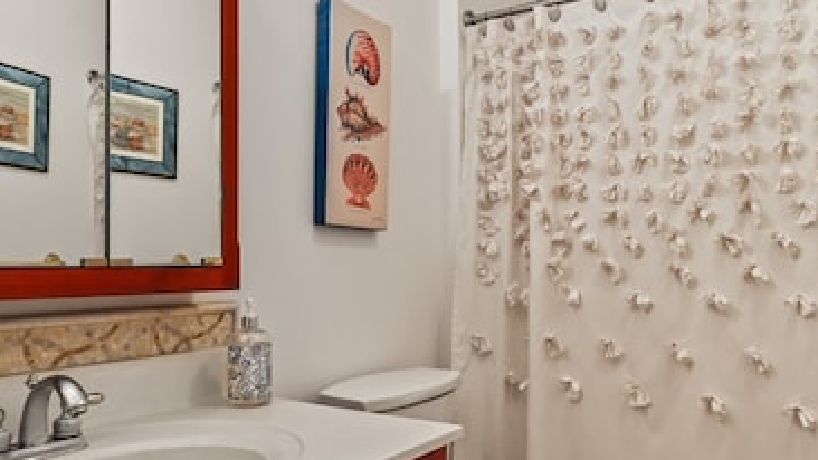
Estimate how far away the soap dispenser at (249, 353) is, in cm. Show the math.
Edges: (251, 298), (248, 407)
True size ≈ 21.1 cm
Apparent size = sqrt((251 - 248)^2 + (407 - 298)^2) = 109 px
Focal length ≈ 690 px
Depth = focal length * true size / apparent size = 690 * 21.1 / 109 = 133.6 cm
